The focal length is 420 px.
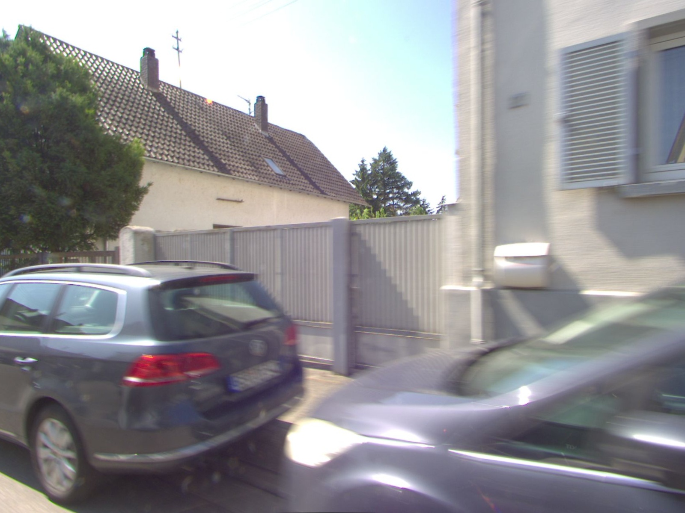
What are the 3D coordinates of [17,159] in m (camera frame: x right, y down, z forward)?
(-6.78, -1.94, 8.52)

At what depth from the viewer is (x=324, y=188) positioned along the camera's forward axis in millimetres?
20913

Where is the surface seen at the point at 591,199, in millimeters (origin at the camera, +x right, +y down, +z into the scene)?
(2147, -478, 3734)

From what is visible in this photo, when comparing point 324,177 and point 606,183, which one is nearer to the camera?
point 606,183

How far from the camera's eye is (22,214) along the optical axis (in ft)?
28.9

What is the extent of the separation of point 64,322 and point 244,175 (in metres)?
13.5

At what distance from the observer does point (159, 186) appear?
13.3 meters

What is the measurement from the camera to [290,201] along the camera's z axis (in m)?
18.8

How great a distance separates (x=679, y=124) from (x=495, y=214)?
1616mm

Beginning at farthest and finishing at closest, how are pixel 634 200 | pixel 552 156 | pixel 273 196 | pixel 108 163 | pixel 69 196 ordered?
1. pixel 273 196
2. pixel 108 163
3. pixel 69 196
4. pixel 552 156
5. pixel 634 200

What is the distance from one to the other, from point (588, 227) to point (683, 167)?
31.4 inches

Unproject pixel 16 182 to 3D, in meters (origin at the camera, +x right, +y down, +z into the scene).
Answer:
(-6.69, -1.46, 8.39)

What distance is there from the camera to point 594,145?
365cm

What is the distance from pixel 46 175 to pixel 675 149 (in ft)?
42.2

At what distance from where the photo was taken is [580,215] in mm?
3771

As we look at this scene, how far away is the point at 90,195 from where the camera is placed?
9.56 meters

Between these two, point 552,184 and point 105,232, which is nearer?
point 552,184

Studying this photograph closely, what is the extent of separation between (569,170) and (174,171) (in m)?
12.7

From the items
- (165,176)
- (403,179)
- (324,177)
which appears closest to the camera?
(165,176)

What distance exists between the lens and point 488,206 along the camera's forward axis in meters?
4.21

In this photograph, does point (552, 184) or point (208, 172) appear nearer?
point (552, 184)

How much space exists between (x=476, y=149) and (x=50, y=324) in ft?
12.8

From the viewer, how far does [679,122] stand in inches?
147
